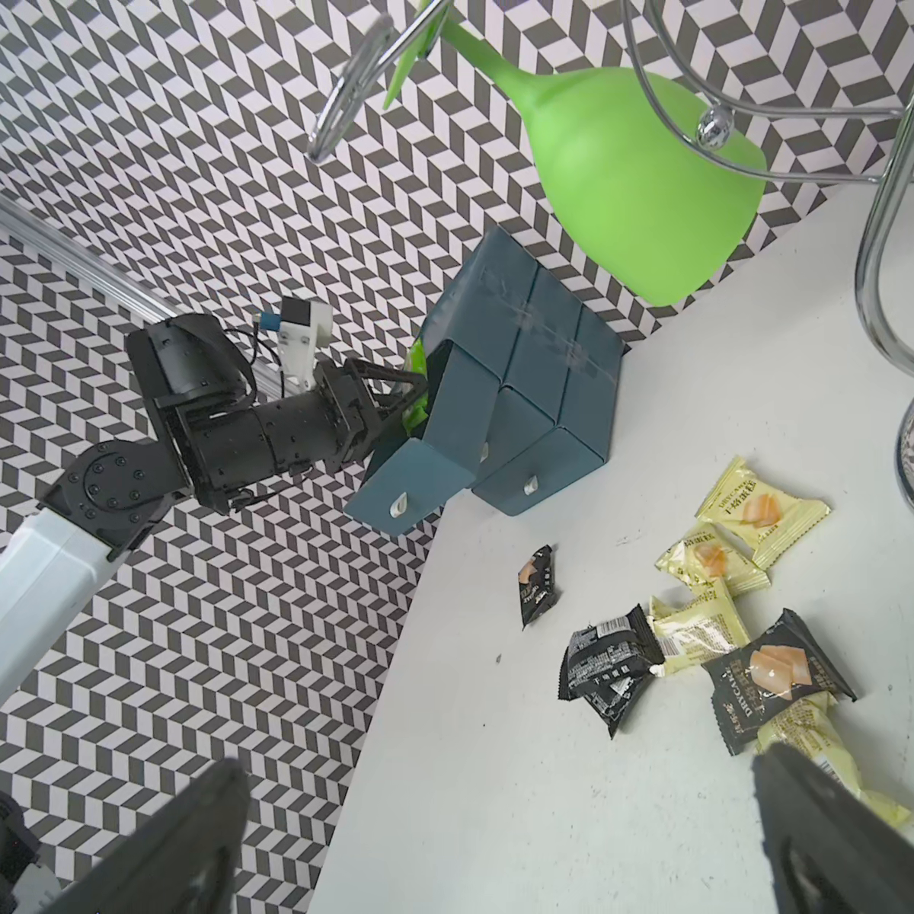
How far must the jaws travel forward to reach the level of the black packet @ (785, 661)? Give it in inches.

5.8 in.

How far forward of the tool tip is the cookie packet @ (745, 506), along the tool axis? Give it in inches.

9.8 in.

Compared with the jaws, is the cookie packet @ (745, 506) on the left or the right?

Right.

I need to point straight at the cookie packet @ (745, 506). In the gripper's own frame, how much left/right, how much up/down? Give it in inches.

Right 7.4 in, then down 3.5 in.

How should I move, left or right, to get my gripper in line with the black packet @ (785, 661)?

Right.

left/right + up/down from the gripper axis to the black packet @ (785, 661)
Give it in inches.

Right 6.6 in, then down 4.8 in.

